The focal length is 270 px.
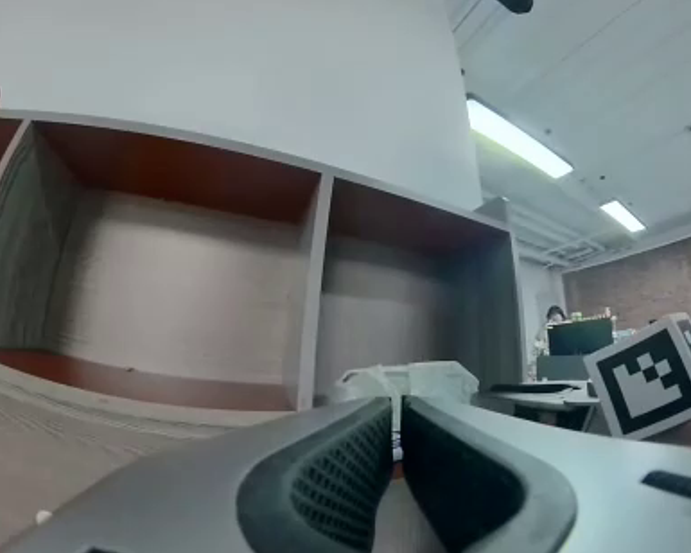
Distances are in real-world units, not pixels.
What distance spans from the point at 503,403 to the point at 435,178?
423 millimetres

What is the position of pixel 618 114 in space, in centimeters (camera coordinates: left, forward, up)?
(-261.9, 158.4, 163.7)

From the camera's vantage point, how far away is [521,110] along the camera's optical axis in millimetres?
1935

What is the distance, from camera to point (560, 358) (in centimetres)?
204.2

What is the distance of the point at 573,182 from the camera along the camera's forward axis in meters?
2.684

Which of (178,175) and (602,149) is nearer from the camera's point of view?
(178,175)

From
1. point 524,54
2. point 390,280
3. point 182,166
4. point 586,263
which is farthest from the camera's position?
point 586,263

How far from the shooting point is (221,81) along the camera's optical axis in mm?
391

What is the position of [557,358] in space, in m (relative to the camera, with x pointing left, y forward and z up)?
(-2.014, 2.081, -0.829)

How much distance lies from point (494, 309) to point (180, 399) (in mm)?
367

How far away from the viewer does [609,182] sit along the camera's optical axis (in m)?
2.465

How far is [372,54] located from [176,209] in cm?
55.7

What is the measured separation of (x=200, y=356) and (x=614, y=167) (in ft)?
13.876

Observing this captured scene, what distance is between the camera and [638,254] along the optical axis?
3.457m

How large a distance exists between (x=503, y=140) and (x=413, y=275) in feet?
6.557

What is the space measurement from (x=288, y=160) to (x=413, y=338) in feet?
0.959

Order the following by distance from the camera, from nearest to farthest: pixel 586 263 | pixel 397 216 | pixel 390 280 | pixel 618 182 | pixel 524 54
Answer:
pixel 397 216
pixel 390 280
pixel 524 54
pixel 618 182
pixel 586 263

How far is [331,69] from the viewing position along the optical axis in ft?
1.560

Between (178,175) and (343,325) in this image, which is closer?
(178,175)

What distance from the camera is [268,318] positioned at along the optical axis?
1.090 ft

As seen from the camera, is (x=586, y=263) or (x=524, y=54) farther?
(x=586, y=263)

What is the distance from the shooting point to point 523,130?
1604mm

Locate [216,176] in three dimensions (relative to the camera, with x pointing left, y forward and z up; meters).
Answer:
(0.138, 0.270, 0.102)
